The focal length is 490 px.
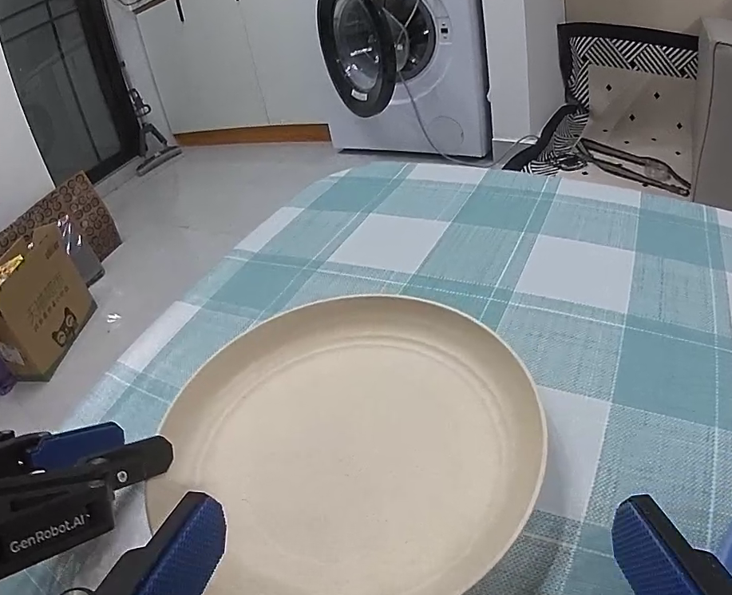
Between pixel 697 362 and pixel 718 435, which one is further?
pixel 697 362

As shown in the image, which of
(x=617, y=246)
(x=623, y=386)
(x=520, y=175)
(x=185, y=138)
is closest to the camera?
(x=623, y=386)

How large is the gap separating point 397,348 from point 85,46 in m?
2.594

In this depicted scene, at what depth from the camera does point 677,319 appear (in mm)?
267

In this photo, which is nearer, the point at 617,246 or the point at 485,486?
the point at 485,486

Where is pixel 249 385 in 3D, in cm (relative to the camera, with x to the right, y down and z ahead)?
(-6.9, 5.0, 28.0)

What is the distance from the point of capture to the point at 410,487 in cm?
21.5

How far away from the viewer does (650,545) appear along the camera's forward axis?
0.078 meters

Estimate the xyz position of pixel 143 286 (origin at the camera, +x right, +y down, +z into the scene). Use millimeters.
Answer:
(-686, -52, 1400)

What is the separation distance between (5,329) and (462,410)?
1.273 metres

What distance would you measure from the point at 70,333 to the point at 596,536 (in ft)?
4.674

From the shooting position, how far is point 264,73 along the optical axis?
6.360ft

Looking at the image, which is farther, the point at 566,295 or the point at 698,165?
the point at 698,165

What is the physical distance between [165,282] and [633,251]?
1.330 m

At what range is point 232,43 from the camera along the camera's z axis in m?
1.909

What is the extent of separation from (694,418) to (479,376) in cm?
12.0

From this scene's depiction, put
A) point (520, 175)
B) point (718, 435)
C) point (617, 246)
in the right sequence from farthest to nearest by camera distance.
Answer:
point (520, 175)
point (617, 246)
point (718, 435)

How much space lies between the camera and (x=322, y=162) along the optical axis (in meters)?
1.842

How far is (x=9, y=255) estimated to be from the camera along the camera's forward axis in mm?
1147

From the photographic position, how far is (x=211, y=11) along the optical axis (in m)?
1.847

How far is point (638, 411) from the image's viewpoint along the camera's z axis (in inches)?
8.70

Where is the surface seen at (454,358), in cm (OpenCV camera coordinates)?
(4.8, 3.3, 26.3)

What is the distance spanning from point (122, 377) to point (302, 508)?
0.194 meters
